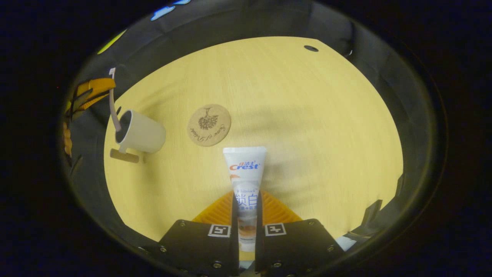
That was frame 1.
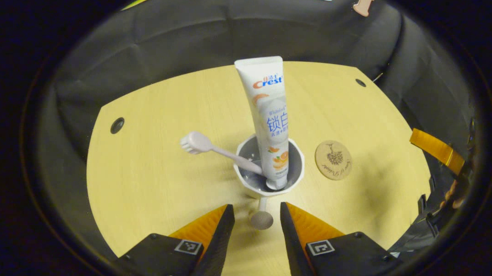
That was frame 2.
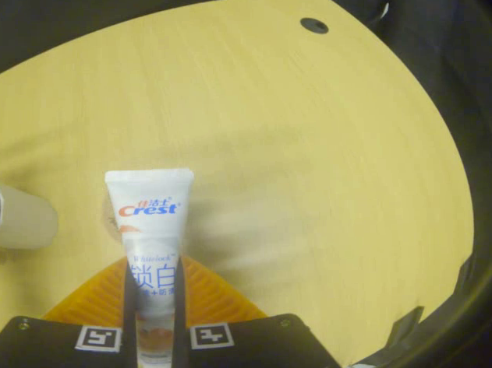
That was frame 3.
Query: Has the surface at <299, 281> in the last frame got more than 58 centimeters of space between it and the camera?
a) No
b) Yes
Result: a
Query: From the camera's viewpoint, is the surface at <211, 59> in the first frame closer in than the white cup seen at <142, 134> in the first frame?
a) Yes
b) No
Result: b
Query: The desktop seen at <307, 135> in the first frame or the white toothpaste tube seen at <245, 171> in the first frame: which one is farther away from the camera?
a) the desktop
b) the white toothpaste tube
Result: a
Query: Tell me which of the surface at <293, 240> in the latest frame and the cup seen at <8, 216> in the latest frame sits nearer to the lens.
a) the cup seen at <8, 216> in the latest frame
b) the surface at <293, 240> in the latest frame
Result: a
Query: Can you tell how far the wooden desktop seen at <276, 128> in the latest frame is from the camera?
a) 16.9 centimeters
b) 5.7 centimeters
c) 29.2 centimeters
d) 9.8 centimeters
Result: c
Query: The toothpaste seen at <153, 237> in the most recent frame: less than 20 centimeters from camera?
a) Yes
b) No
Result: a
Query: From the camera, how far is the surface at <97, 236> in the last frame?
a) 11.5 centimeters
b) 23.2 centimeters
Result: b
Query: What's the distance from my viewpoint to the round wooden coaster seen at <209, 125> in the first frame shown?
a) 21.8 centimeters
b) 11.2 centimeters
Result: a
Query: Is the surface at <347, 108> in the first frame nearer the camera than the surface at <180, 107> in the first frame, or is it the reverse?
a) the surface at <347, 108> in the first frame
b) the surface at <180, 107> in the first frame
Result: a
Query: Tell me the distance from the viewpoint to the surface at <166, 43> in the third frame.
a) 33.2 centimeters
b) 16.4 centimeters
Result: a
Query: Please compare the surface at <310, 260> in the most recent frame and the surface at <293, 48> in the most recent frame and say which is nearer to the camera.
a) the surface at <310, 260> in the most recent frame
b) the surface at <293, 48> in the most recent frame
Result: a
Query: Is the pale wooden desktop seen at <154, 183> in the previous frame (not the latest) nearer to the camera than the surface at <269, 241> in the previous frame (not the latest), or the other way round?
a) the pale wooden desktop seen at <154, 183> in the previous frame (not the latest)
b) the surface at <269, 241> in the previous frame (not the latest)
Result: b
